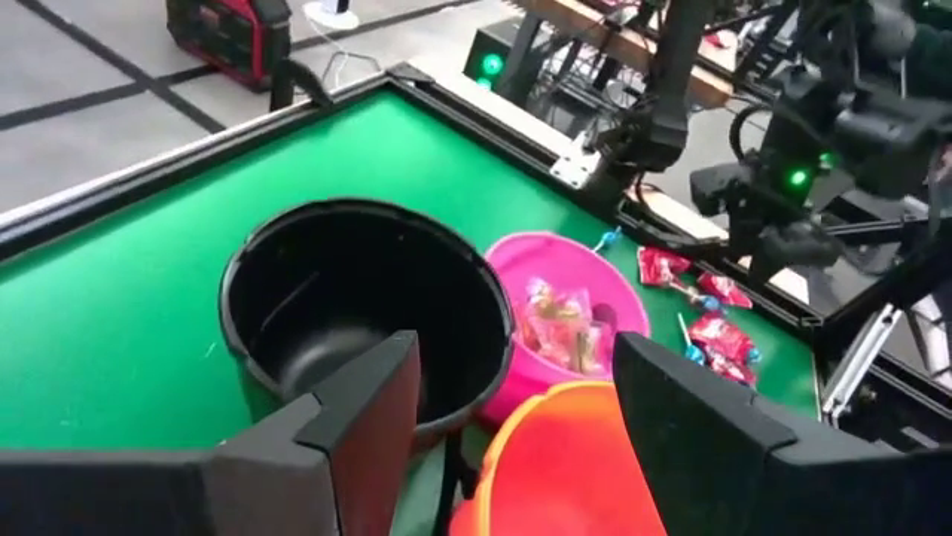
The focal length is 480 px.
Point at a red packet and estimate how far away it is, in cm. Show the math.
Position in the image: (719, 285)
Edges: (702, 275), (752, 307)
Size in pixels = √((752 - 702)² + (307 - 275)²) = 59 px
True size ≈ 8.0 cm
Distance = focal length · true size / size in pixels = 480 · 8.0 / 59 = 65.1 cm
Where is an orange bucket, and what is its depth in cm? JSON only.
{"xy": [563, 486], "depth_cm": 35.1}
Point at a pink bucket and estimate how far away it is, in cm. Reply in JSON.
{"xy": [527, 255], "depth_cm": 42.5}
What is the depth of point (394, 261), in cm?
37.5
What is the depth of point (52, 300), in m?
0.36
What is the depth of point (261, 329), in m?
0.34
